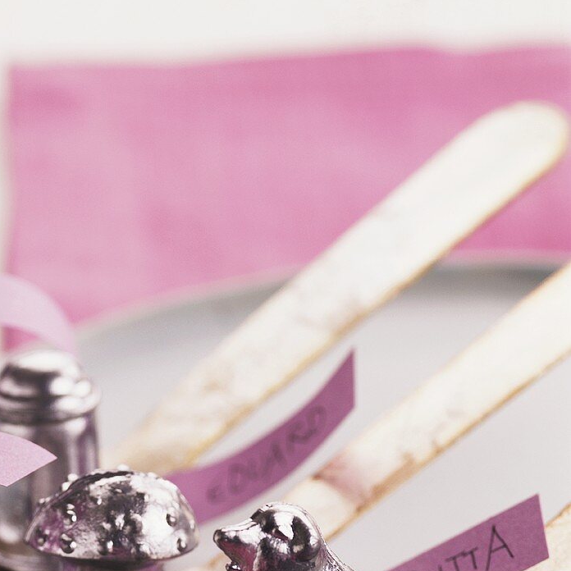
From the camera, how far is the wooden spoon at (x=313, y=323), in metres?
about 0.316 metres

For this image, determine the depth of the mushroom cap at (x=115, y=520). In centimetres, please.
about 23.6 centimetres

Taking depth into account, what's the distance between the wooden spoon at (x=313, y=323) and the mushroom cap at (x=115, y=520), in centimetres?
about 8.8 centimetres

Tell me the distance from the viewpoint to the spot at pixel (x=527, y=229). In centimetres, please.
about 42.3 centimetres

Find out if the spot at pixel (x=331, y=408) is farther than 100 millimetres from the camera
yes

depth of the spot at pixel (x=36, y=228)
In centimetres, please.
about 42.8 centimetres

